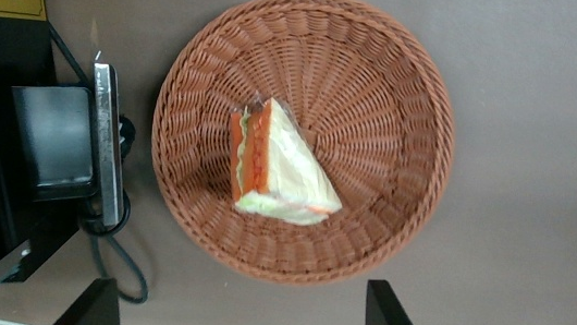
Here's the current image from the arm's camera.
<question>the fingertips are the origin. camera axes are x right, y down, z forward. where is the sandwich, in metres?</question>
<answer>(0.015, -0.036, 0.199)</answer>
